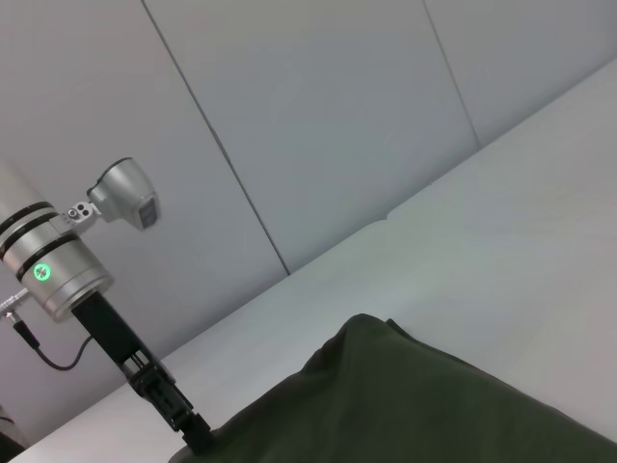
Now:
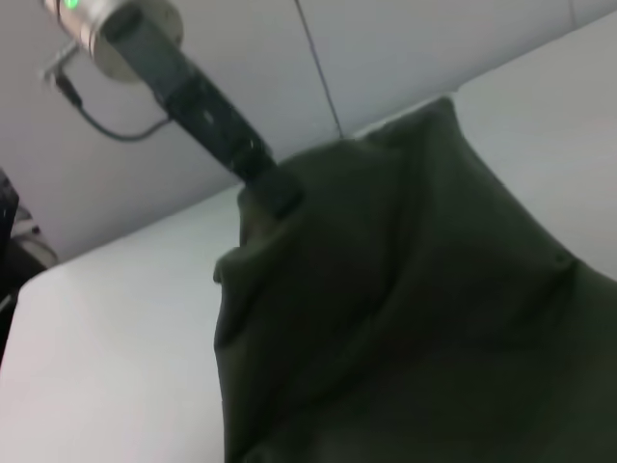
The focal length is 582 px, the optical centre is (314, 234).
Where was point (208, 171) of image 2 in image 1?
[166, 327]
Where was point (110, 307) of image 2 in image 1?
out of view
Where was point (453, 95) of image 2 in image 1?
[383, 221]
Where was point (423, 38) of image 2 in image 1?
[347, 176]
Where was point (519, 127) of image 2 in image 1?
[440, 247]
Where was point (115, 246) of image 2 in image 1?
[81, 419]
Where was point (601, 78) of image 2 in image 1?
[503, 192]
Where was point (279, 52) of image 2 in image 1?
[219, 209]
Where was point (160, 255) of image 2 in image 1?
[126, 422]
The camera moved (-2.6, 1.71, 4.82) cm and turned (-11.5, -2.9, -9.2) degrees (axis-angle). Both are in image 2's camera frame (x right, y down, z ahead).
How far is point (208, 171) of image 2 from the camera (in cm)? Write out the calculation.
Match in image 1: (166, 327)
Lens distortion: small
Corrected for the turn = (166, 327) rotated by (11.5, 2.9, 9.2) degrees = (195, 187)
Shift in y = 187 - 171 = 16 px
Pixels from centre = 187 - 234 = -47 px
Depth = (focal length * move down - pixels from centre * move ahead) / shift = (582 * 1.71 - (-47) * 4.82) / 16 = (995.22 - (-226.54)) / 16 = 1221.76 / 16 = 76.4 cm
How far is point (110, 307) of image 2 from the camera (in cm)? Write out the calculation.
Match in image 1: out of view, so can't triangulate
Depth: about 55.0 cm
